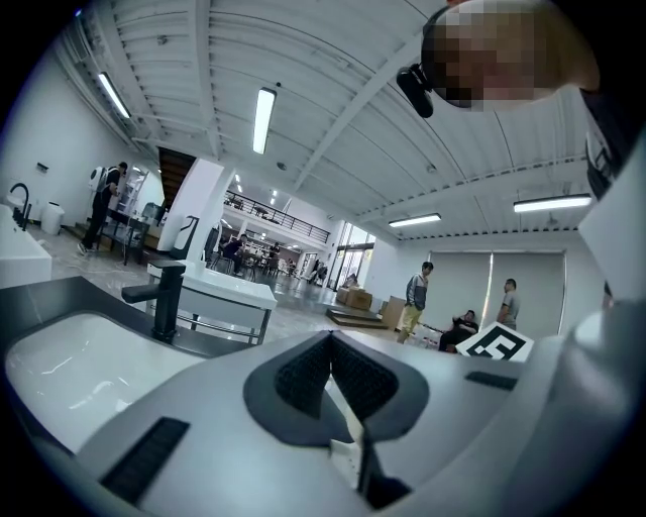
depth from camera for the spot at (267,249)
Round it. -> It's 4.56 m away.
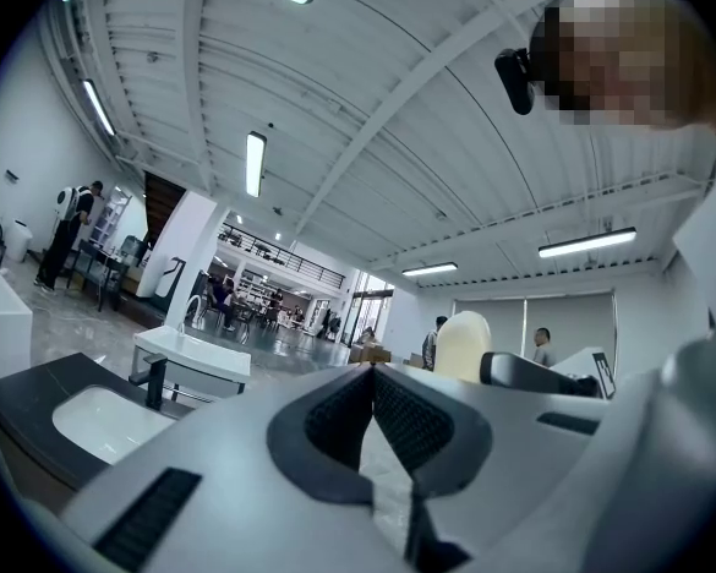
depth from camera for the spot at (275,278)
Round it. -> It's 4.69 m away.
